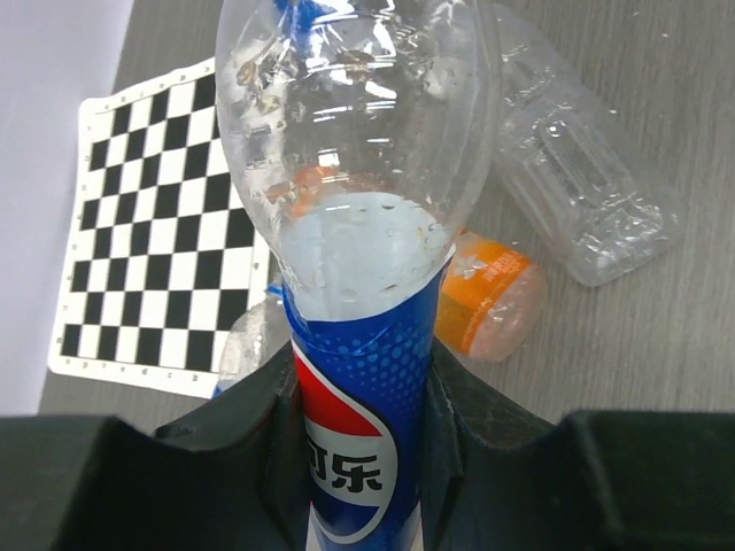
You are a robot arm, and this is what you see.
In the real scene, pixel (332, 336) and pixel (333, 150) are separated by 1.3 inches, point to point.
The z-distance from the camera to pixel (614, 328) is 10.7 inches.
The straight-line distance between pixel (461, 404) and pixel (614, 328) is 8.7 inches.
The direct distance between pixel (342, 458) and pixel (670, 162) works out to 10.3 inches.
